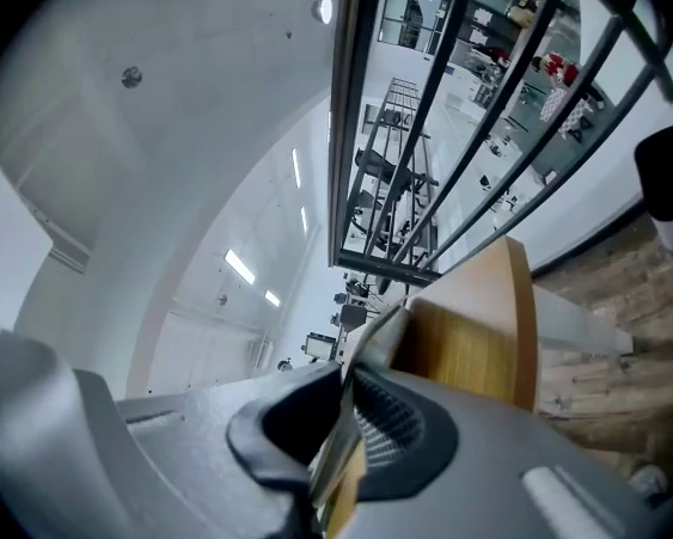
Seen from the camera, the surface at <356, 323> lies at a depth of 268.8 centimeters.
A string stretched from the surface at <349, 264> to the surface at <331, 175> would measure 72.2 centimeters.
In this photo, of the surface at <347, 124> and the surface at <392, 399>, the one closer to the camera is the surface at <392, 399>.
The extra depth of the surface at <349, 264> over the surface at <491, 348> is 116.5 centimeters.
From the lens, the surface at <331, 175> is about 61.8 centimeters away.
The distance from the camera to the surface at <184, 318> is 262.2 centimeters.
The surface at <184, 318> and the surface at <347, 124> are 369.9 centimeters apart.
